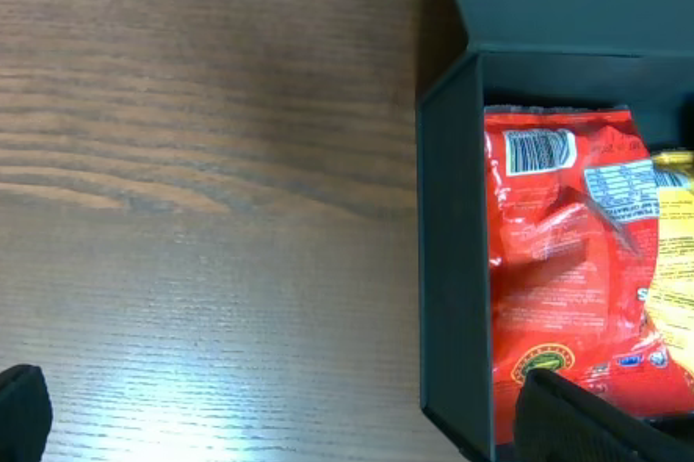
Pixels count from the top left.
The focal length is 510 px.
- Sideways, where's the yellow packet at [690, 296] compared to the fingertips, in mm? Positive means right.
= +207
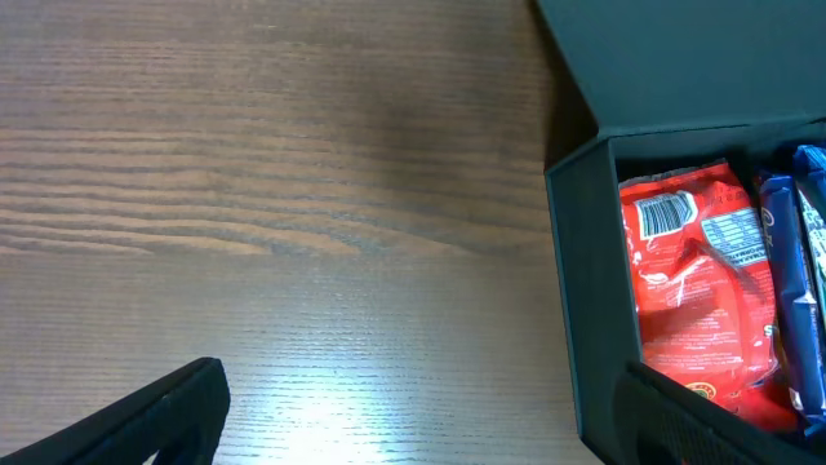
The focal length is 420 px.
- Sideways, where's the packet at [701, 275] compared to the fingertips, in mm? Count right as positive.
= +151
